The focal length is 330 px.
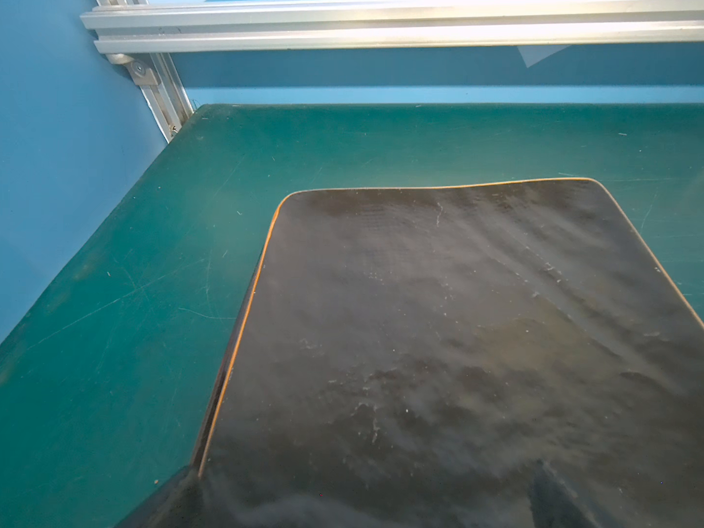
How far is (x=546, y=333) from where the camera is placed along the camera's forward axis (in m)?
0.146

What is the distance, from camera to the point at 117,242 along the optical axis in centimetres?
26.7

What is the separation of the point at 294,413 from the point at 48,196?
12.81 inches

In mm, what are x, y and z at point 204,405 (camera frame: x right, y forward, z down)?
(-77, 169, 70)

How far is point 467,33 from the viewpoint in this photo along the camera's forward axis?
0.988ft

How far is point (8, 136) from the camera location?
289mm

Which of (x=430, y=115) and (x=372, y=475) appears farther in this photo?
(x=430, y=115)

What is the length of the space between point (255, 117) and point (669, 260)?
39.2cm

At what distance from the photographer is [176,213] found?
0.283m

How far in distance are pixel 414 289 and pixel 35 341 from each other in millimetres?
238

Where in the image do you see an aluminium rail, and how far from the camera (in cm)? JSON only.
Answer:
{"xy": [407, 16], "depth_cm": 30.2}

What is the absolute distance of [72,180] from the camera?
330 mm

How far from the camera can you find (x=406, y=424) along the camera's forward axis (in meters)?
0.125

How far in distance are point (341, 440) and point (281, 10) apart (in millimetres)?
335

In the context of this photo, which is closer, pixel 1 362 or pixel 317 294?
pixel 317 294

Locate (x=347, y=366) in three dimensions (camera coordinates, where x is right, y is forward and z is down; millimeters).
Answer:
(-2, 142, 43)

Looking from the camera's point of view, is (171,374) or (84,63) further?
(84,63)

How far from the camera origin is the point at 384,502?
108mm
